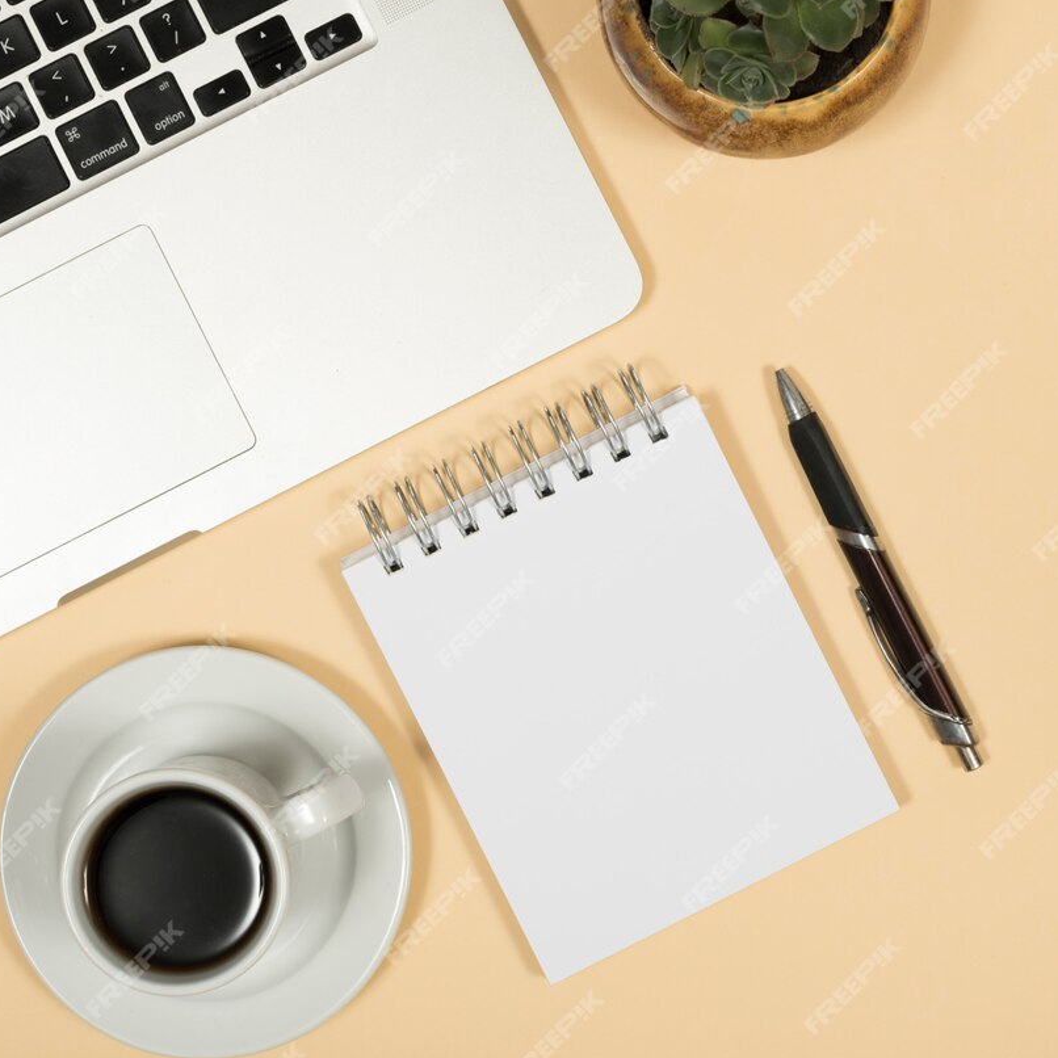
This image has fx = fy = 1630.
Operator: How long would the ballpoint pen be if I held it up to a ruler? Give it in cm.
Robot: It's about 14.0 cm long.
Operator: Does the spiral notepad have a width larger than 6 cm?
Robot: yes
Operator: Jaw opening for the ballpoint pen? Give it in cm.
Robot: Just about 1.3 cm.
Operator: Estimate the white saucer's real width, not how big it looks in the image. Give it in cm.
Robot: It's about 12.9 cm across.
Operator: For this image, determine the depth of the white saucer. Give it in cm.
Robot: Depth: 51.8 cm.
